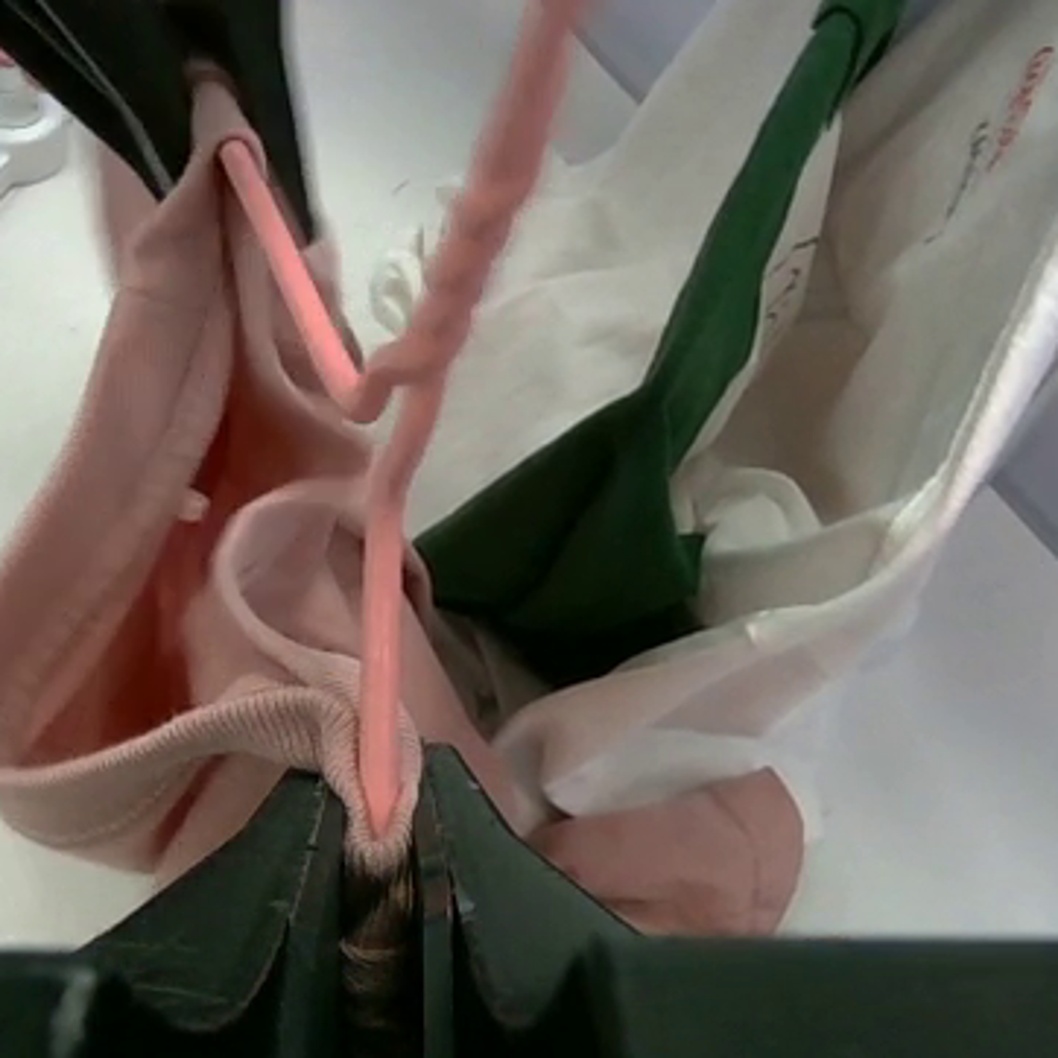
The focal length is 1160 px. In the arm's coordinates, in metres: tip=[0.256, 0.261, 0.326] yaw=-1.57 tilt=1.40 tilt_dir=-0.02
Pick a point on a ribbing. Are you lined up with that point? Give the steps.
Ribbing: at (188, 740)
Spot straight below the gripper: (378, 764)
Offset right in the picture ≈ -0.025 m
Offset up in the picture ≈ 0.004 m
Picture right, in the arm's axes = (cos(yaw), sin(yaw)) = (cos(-1.57), sin(-1.57)) = (0.001, -1.000)
Picture up, in the arm's axes = (-sin(yaw), cos(yaw)) = (1.000, 0.001)
Move = offset right × picture right + offset up × picture up = -0.025 × (0.001, -1.000) + 0.004 × (1.000, 0.001) = (0.004, 0.025) m
Goal = tip + move = (0.256, 0.261) + (0.004, 0.025) = (0.260, 0.286) m
Length of the move = √(0.004² + 0.025²) = 0.025 m
Lined up (within 0.02 m)? 0.025 ≥ 0.02, so no
